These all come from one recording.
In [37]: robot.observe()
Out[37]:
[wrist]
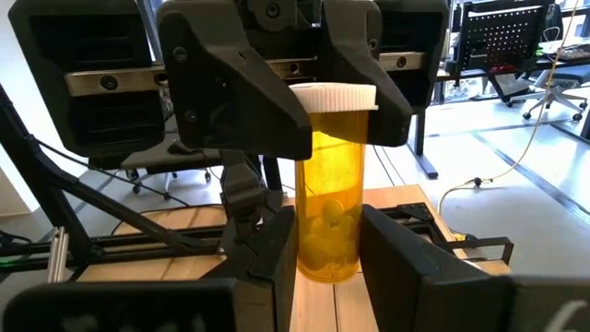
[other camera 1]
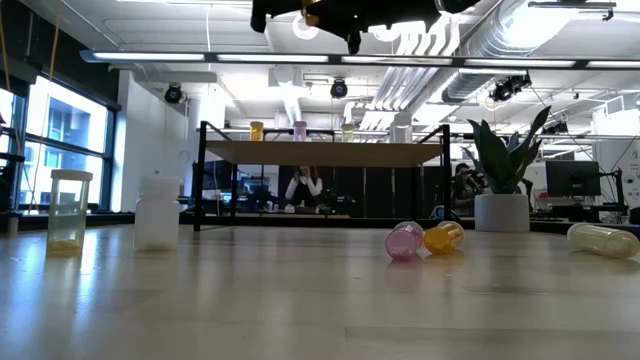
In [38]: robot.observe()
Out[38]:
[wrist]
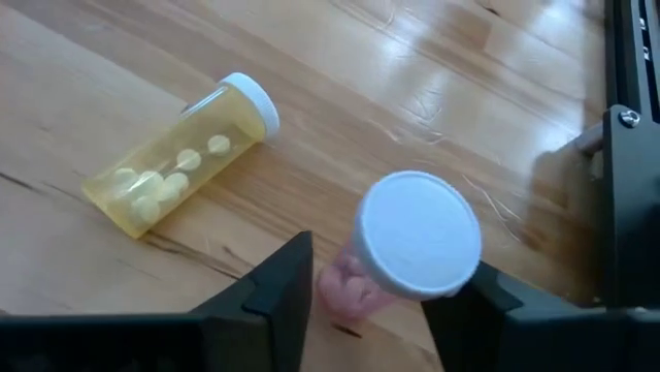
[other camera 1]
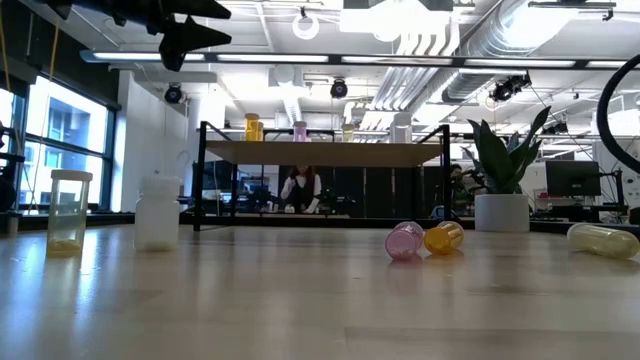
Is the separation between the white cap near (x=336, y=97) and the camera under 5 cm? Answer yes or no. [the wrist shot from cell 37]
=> no
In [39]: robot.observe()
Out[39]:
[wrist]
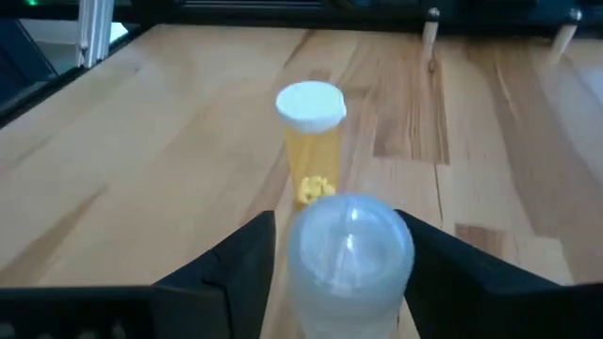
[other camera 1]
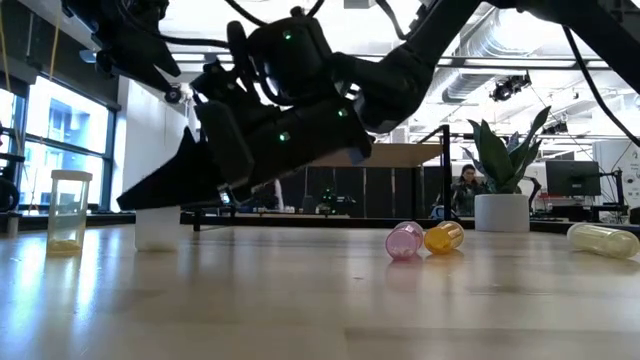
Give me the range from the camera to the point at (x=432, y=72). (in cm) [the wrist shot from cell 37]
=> ~15 cm
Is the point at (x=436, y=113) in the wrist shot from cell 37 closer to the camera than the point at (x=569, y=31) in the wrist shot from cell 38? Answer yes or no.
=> no
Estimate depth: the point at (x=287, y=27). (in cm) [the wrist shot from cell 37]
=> ~13 cm
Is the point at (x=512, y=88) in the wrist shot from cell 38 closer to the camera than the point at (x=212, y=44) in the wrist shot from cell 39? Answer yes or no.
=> yes
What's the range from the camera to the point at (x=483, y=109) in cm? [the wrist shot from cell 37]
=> ~343 cm
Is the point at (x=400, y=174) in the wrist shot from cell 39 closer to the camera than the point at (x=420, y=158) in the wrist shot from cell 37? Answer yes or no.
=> yes
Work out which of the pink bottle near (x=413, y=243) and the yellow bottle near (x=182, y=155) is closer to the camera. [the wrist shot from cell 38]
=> the pink bottle
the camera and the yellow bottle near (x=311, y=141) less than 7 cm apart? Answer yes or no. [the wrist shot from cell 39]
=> no
